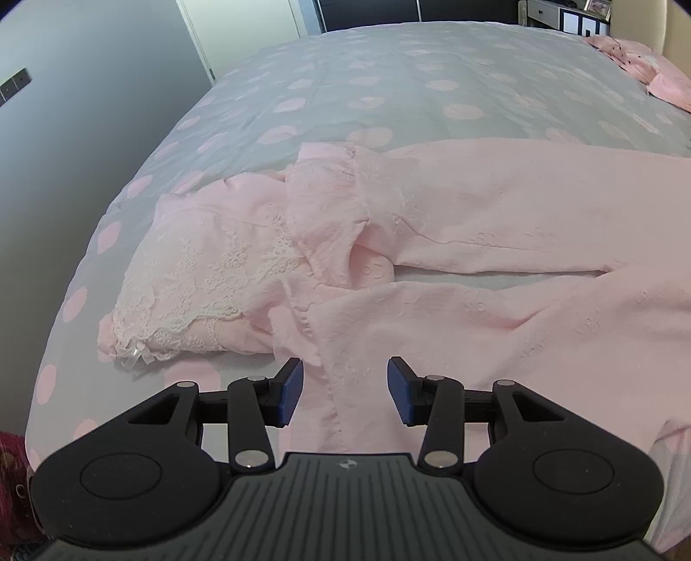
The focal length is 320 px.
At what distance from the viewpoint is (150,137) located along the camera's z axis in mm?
1502

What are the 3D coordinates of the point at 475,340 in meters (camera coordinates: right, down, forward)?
(0.109, 0.044, 0.259)

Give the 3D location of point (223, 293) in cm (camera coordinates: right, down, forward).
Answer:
(-11.6, 0.4, 28.5)

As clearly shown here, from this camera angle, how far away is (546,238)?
0.998 ft

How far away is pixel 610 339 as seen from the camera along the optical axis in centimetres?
22.9

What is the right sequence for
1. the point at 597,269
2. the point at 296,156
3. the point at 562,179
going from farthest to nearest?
the point at 296,156, the point at 562,179, the point at 597,269

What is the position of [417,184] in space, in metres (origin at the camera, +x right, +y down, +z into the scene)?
(0.085, -0.129, 0.376)

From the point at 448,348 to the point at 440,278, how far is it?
2.92 inches

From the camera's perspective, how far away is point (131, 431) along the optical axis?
2.37 inches

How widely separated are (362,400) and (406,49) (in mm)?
981

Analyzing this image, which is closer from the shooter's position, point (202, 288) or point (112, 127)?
point (202, 288)

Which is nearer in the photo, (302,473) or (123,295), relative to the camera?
(302,473)

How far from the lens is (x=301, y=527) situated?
0.04 m

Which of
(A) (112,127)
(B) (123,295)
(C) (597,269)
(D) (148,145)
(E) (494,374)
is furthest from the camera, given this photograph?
(D) (148,145)

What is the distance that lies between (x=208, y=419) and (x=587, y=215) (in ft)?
1.40

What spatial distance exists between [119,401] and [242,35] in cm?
257.5

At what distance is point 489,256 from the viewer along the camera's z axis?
30.5cm

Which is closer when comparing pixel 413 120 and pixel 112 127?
pixel 413 120

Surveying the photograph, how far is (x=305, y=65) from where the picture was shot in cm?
81.2

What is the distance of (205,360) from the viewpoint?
299 mm

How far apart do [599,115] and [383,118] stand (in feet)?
1.58

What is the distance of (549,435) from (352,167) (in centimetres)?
33.9

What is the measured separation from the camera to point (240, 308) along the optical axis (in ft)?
0.91
